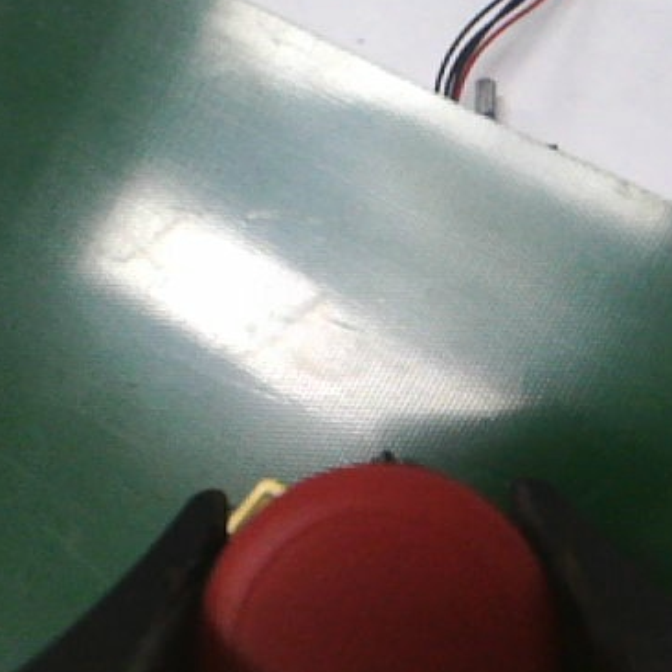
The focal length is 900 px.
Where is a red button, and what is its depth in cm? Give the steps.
Position in the image: (380, 634)
Endpoints: (204, 618), (553, 618)
Span in pixels = 553 - 204 = 349 px
Physical span: about 3.3 cm
Depth = focal length * physical span / span in pixels = 900 * 3.3 / 349 = 8.5 cm
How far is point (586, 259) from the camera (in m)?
0.169
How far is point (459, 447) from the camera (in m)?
0.167
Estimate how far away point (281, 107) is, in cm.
18.2
